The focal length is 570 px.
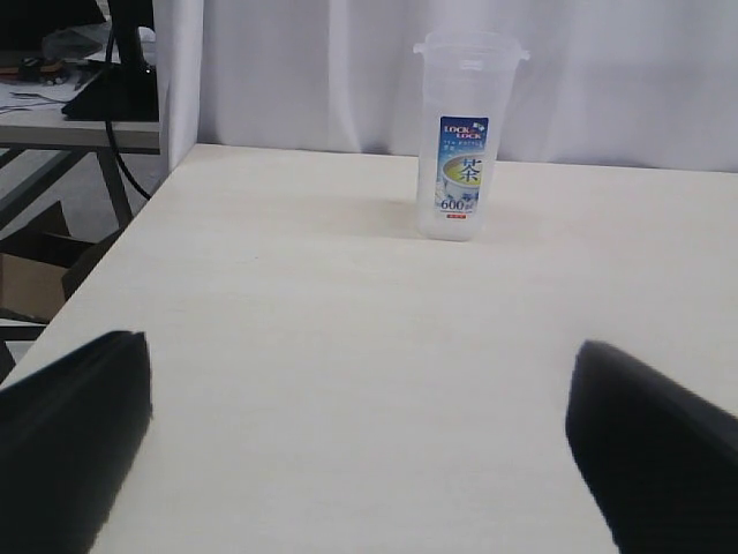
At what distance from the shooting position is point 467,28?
1.953 ft

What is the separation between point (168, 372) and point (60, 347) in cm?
8.3

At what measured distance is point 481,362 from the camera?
1.279 feet

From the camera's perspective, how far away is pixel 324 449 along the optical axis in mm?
328

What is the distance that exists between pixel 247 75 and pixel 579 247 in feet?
1.31

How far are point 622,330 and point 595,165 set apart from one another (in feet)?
1.01

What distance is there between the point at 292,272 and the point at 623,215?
13.35 inches

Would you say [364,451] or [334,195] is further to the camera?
[334,195]

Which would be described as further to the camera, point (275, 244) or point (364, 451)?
point (275, 244)

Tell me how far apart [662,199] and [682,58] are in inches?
5.92

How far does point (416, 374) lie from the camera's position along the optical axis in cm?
38.0

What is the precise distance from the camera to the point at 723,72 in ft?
2.01

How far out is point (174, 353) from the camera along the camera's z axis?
0.39m

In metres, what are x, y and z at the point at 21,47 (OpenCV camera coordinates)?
(-0.584, -0.344, 0.969)

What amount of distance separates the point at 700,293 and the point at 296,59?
1.480 ft

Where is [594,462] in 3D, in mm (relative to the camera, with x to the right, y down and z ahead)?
(36, 34, 92)

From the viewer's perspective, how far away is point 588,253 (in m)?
0.51

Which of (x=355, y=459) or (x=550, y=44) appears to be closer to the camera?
(x=355, y=459)

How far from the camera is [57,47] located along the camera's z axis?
92.5cm

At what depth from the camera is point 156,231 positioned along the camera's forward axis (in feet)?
1.72

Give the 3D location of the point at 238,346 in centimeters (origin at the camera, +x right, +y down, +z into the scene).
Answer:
(-9.0, 6.7, 39.7)
